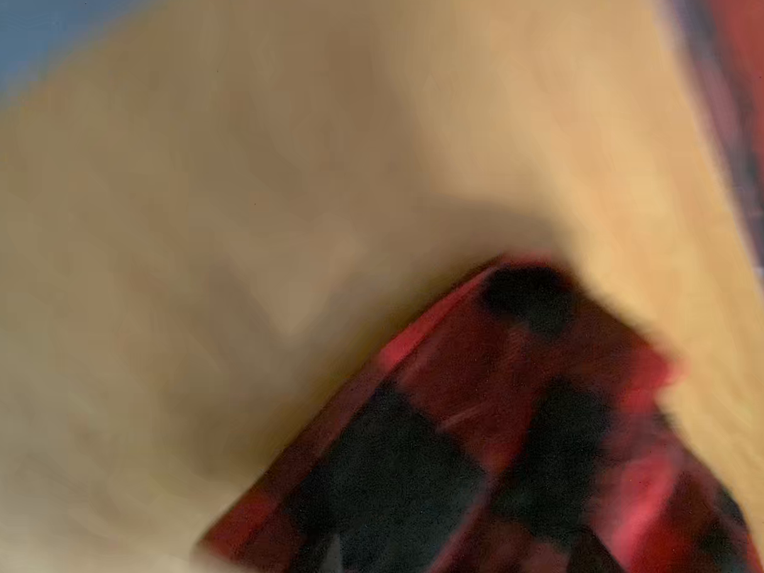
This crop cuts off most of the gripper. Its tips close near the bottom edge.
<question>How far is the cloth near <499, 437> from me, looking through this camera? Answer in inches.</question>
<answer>4.6</answer>
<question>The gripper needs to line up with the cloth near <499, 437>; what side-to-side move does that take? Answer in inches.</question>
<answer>0.7 to the right</answer>
